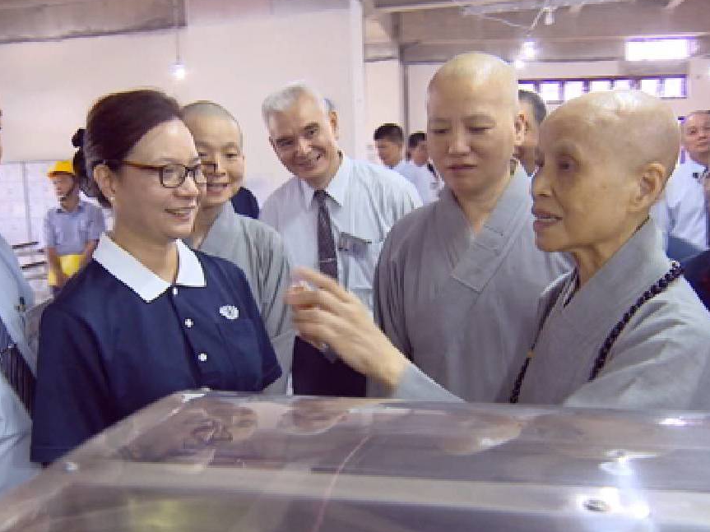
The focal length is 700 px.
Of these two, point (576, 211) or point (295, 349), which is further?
point (295, 349)

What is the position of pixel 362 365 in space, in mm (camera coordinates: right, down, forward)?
(10, 143, 1016)

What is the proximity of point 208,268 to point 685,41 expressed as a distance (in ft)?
37.8

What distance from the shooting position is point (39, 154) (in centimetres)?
807

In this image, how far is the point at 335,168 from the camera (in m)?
2.50

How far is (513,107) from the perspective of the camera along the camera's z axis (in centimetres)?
155

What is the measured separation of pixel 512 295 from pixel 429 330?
19cm

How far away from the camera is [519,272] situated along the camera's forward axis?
5.00ft

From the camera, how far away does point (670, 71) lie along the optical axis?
38.2ft

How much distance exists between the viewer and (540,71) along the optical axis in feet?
37.7

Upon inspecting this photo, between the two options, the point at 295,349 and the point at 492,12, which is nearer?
the point at 295,349

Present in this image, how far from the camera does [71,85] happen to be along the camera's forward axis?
7796mm

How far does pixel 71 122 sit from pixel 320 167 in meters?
6.52

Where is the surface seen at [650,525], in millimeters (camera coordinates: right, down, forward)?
(230, 203, 565)

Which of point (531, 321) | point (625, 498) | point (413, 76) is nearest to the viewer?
point (625, 498)

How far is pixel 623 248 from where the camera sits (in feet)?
3.64

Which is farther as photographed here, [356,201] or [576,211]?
[356,201]

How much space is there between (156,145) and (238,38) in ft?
18.2

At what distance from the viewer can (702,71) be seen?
1143 centimetres

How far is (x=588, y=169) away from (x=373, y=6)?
7644mm

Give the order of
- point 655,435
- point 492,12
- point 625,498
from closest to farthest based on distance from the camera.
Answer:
point 625,498 < point 655,435 < point 492,12

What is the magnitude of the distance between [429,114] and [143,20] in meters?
6.87

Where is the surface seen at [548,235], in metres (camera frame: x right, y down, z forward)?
(0.31, -0.05, 1.15)
